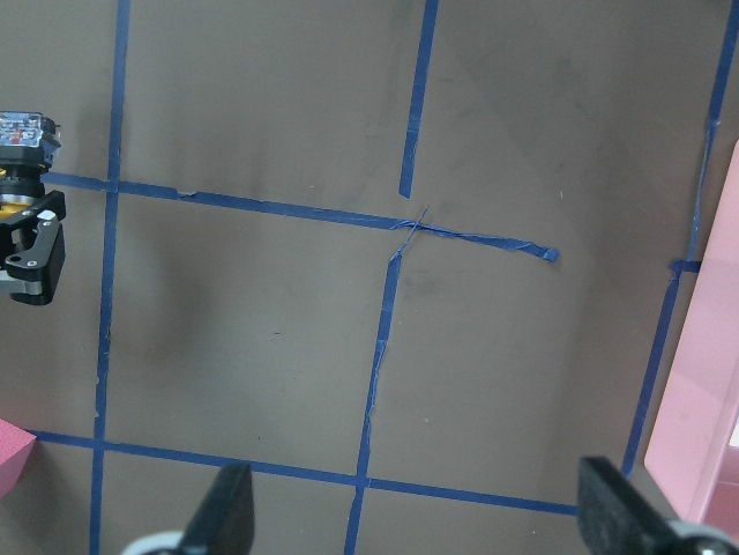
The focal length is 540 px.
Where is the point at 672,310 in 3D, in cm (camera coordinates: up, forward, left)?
(-2.6, 45.4, -25.6)

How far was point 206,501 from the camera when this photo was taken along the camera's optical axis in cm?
12.5

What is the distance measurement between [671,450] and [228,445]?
379mm

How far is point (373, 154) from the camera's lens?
43.7cm

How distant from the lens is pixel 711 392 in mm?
399

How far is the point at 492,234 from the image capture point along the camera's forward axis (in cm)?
44.7

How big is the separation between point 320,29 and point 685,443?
1.423ft

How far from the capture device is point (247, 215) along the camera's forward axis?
44.9 centimetres

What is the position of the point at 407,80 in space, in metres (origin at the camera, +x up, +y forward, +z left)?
(0.158, 0.426, -0.029)

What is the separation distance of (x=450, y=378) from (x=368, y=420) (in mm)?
82

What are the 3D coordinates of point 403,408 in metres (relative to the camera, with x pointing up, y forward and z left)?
(-0.115, 0.477, -0.029)

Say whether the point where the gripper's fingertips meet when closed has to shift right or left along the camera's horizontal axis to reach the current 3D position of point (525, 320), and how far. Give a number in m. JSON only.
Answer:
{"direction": "right", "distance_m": 0.121}

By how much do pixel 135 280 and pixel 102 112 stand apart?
14.0 centimetres

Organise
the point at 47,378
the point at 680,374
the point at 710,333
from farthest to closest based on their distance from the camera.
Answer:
1. the point at 47,378
2. the point at 680,374
3. the point at 710,333

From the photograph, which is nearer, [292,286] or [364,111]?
[364,111]

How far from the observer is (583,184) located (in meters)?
0.437

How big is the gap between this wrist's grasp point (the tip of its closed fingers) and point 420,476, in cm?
35.1

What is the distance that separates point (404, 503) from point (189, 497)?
0.199 m

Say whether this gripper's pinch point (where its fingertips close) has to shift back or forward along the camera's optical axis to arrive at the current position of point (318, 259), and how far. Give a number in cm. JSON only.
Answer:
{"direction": "forward", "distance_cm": 29.4}

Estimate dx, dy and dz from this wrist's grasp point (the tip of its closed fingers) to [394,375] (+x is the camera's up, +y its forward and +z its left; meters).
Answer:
(-0.026, 0.310, -0.008)

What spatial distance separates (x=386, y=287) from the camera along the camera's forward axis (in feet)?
1.499

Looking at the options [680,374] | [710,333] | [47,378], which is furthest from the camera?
[47,378]

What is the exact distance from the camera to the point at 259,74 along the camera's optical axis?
0.428 meters

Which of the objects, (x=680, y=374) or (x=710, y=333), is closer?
(x=710, y=333)

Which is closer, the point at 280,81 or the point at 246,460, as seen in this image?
the point at 280,81

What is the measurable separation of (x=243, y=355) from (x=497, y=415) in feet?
0.757

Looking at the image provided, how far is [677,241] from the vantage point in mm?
444
